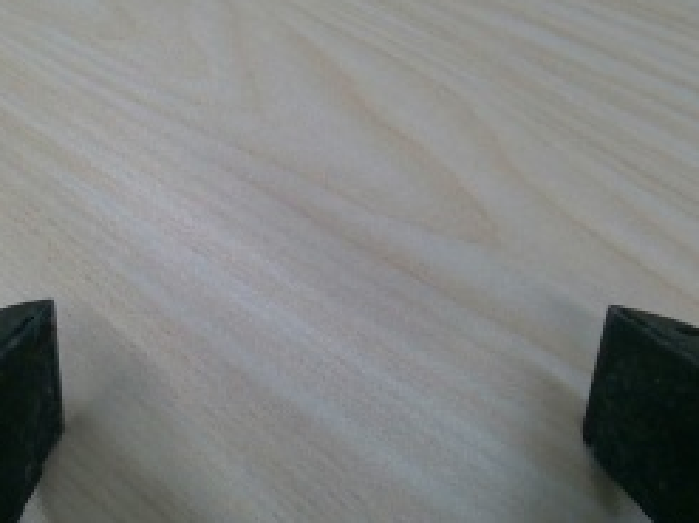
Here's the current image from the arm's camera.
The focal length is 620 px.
Input: Does pixel (451, 377) appear closer to the camera than pixel (408, 77) in this picture? Return a boolean.
Output: True
Input: the depth at pixel (253, 255) (centimetres)? Digits only.
Output: 11.5
Input: Work out how far pixel (493, 306) is from the camera's viewpoint. Measure in centimetres. Digits only.
Output: 11.6
Input: From the camera's viewpoint, is pixel (592, 29) closer in than pixel (66, 250)? Return a boolean.
Output: False
Input: is the camera less than 5 centimeters away from pixel (499, 414)
Return a boolean.
Output: False
